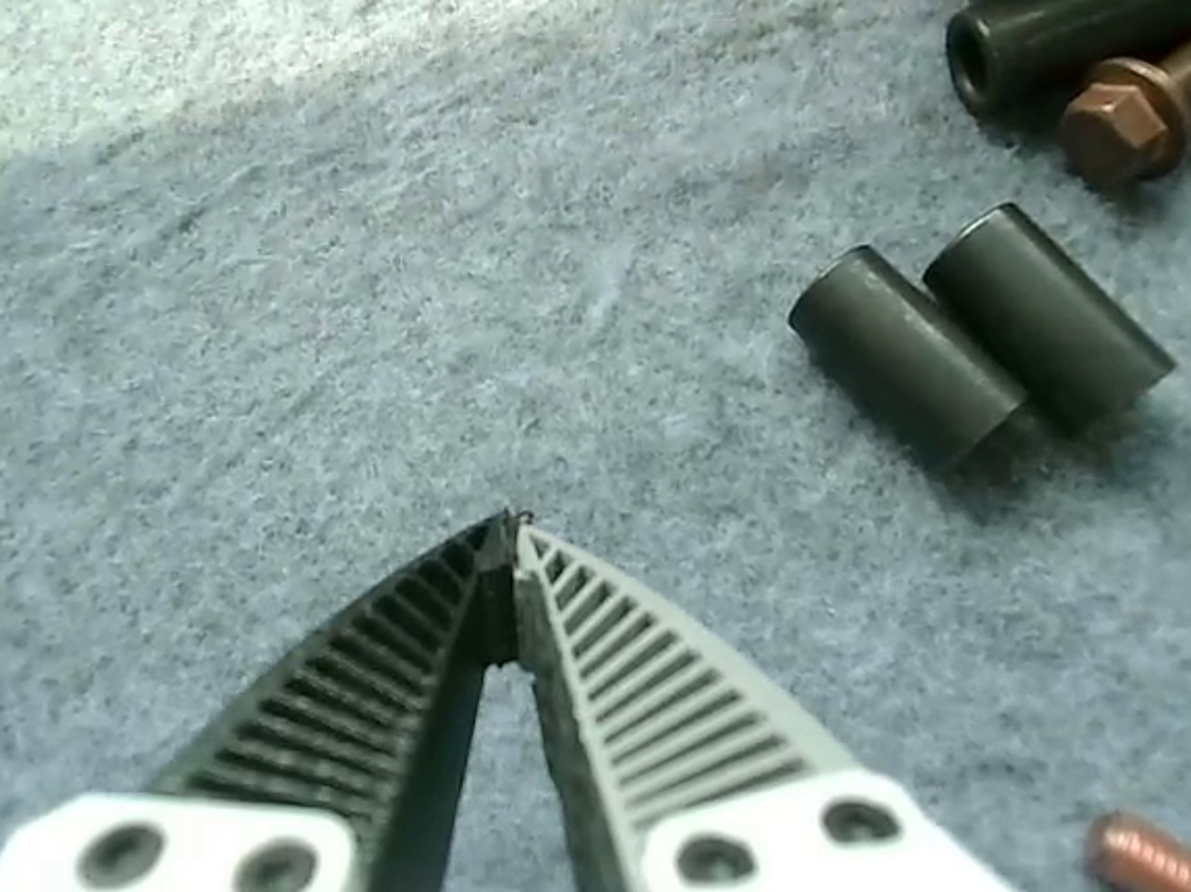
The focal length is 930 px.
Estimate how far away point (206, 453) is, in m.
0.177
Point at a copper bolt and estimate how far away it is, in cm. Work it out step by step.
Position in the image: (1131, 125)
Edge pixels: (1140, 60), (1178, 165)
Span in pixels = √((1178 − 1140)² + (165 − 60)²) = 112 px
Actual span ≈ 1.8 cm
Distance from the camera = focal length × actual span ÷ span in pixels = 930 × 1.8 ÷ 112 = 14.9 cm
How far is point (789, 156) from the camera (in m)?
0.170
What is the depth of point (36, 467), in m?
0.183
